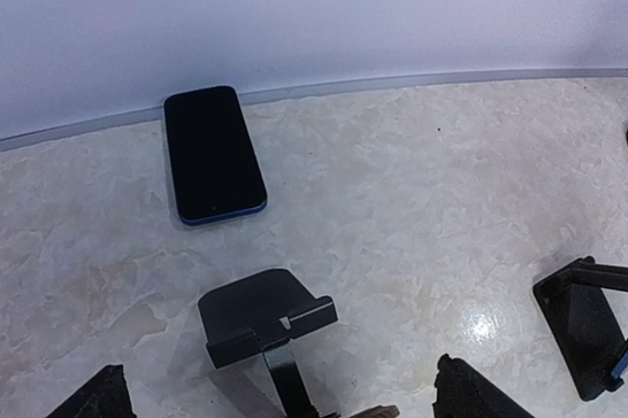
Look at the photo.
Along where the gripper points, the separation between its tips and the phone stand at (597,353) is 3.7 in.
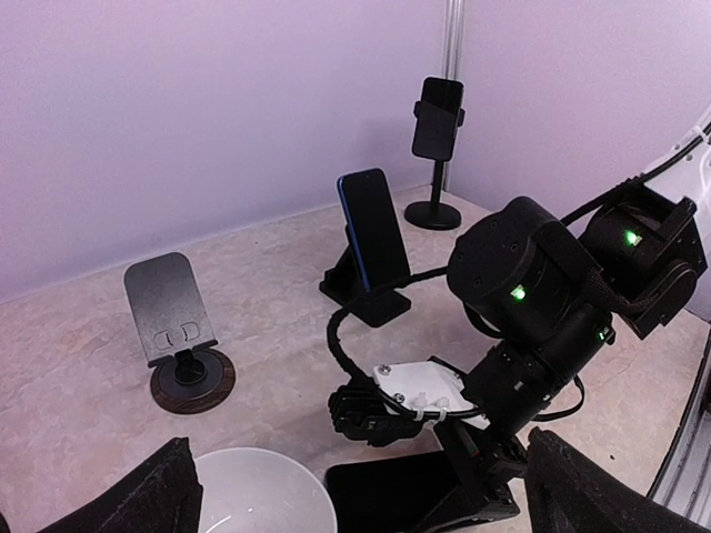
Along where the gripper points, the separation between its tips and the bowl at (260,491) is 3.1 in.
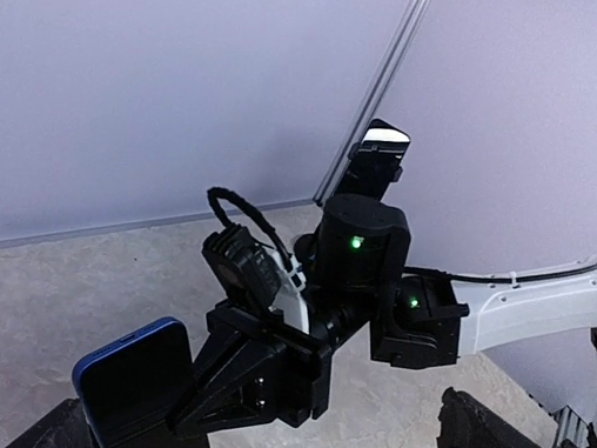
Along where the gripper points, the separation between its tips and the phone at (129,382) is 3.2 in.
